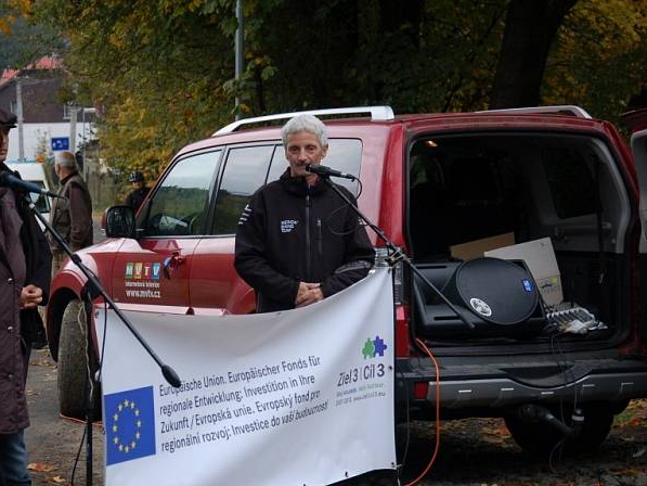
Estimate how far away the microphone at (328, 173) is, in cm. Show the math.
Opposite edges: (306, 165), (354, 180)
Real size across the line of sight ≈ 22.1 cm
Size in pixels = √((354 − 306)² + (180 − 165)²) = 50 px
Focal length ≈ 1310 px
Distance from the camera = focal length × real size / size in pixels = 1310 × 22.1 / 50 = 579.0 cm
